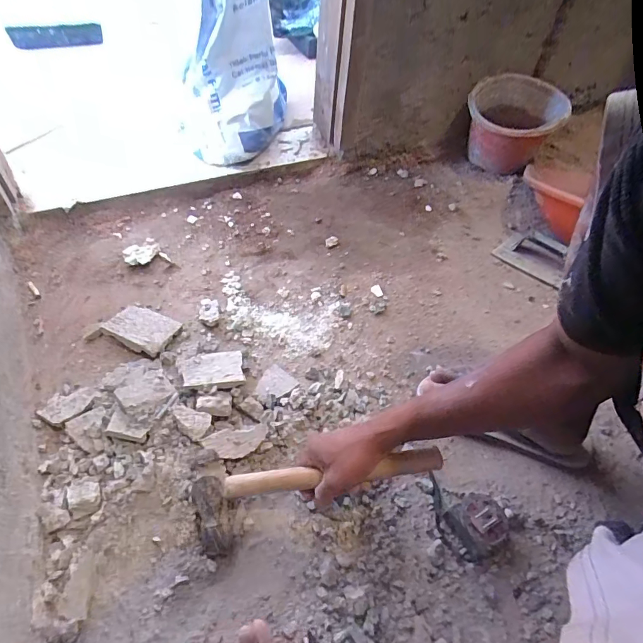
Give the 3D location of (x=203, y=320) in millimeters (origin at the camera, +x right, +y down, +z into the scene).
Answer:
(-204, -1, 731)

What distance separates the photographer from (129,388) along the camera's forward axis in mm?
590

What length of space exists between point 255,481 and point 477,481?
314 mm

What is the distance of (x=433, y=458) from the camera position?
0.501 metres

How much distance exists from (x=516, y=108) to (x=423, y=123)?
254 millimetres

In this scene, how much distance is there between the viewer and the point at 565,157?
4.111ft

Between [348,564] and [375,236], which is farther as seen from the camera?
[375,236]

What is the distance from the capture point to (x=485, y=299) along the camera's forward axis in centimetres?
83.2

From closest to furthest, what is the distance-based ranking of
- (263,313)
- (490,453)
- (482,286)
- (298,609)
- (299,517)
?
(298,609) < (299,517) < (490,453) < (263,313) < (482,286)

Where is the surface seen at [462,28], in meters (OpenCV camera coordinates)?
(0.315, -0.655, 0.940)

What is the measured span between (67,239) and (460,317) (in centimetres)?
80.1

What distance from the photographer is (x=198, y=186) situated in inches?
37.56

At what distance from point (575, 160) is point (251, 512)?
4.324ft

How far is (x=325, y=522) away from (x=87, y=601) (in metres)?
0.283

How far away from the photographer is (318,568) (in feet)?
1.685

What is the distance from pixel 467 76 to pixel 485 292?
0.585 meters

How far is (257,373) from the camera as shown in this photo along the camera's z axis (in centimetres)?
68.9

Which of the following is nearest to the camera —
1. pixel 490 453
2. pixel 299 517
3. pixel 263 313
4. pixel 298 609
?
pixel 298 609

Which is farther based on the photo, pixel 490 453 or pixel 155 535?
pixel 490 453

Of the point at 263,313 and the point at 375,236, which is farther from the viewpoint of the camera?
the point at 375,236

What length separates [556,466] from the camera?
2.022ft

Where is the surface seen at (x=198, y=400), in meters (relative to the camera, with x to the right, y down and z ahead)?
(-0.179, 0.115, 0.611)

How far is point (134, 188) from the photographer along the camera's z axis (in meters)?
1.856
